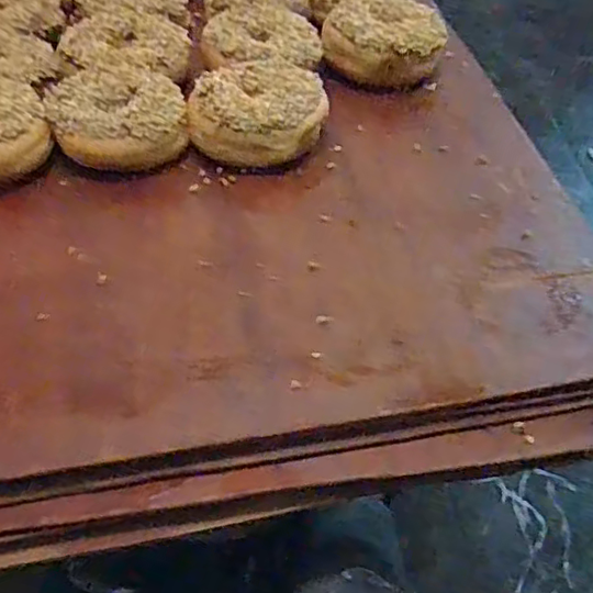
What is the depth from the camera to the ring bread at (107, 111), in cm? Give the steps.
Opposite edges: (46, 116), (187, 116)
Physical span parallel to the image plane ≈ 9.9 cm
Span in pixels = 187 − 46 = 141 px
Focal length ≈ 650 px
Depth = focal length × physical span / span in pixels = 650 × 9.9 / 141 = 45.6 cm
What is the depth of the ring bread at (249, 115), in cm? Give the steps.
Opposite edges: (187, 111), (329, 111)
Physical span parallel to the image plane ≈ 10.0 cm
Span in pixels = 329 − 187 = 142 px
Depth = focal length × physical span / span in pixels = 650 × 10.0 / 142 = 45.8 cm
